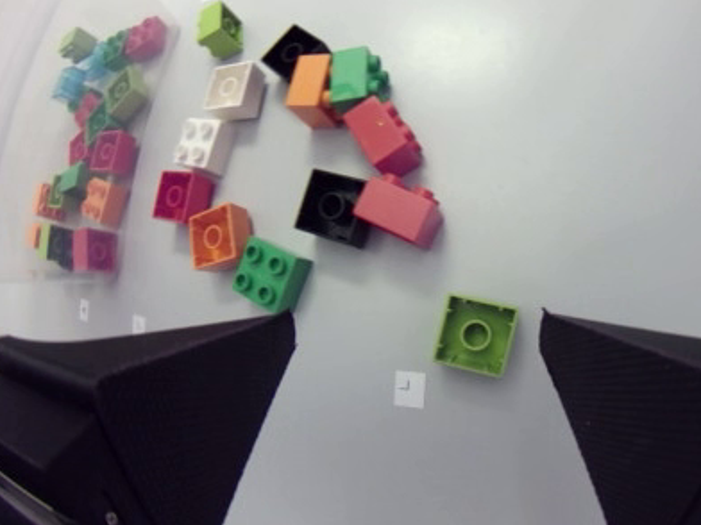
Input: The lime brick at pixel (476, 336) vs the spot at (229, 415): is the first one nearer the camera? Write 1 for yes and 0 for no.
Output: 0
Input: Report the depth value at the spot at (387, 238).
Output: 20.5 centimeters
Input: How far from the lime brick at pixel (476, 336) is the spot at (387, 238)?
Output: 6.7 centimeters
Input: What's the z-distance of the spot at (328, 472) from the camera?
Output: 20.6 centimeters
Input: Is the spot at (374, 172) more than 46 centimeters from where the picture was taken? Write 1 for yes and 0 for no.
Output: 0
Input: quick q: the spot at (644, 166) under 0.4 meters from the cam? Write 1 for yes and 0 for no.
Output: 1
